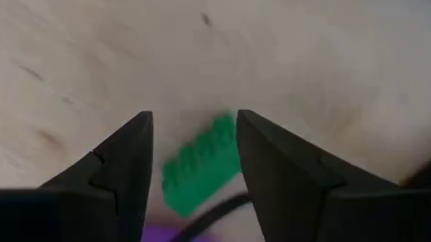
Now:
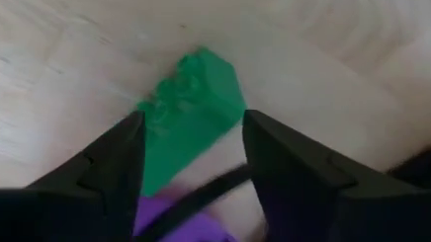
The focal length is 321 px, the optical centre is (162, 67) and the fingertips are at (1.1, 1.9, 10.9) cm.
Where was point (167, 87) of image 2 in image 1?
[203, 138]
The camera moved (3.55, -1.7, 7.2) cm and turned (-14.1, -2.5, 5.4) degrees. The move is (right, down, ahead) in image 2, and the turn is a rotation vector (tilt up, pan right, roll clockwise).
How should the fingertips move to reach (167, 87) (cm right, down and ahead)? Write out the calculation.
Match in image 1: (203, 138)
Lens distortion: small
With the camera's turn undone = (203, 138) rotated by (14.1, 2.5, -5.4) degrees = (219, 53)
Shift in x = 219 - 167 = 52 px
Pixels from centre = 219 - 162 = 57 px
Depth = (focal length · move right - pixels from centre · move ahead) / shift = (321 · 3.55 - 57 · 7.2) / 52 = (1139.55 - 410.4) / 52 = 729.15 / 52 = 14.0 cm
Right of the camera = (x - centre x) · depth / focal length = (167 - 162) · 14.0 / 321 = 0.2 cm
Down from the camera = (y - centre y) · depth / focal length = (87 - 67) · 14.0 / 321 = 0.9 cm
Offset = (right, down, depth) - fingertips = (0.2, 0.9, 14.0) - (1.1, 1.9, 10.9) = (-0.9, -1.0, 3.1) cm
Is that point where the fingertips would close? no
